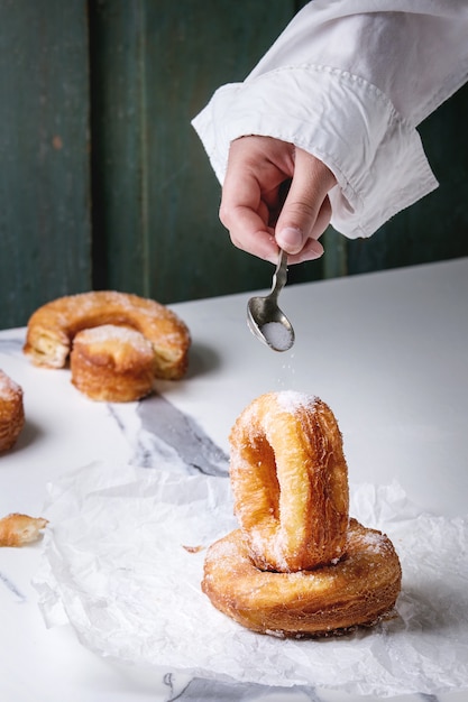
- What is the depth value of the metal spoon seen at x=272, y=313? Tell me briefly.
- It's about 82.9 centimeters away.
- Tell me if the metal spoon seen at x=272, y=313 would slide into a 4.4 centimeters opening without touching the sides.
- Yes.
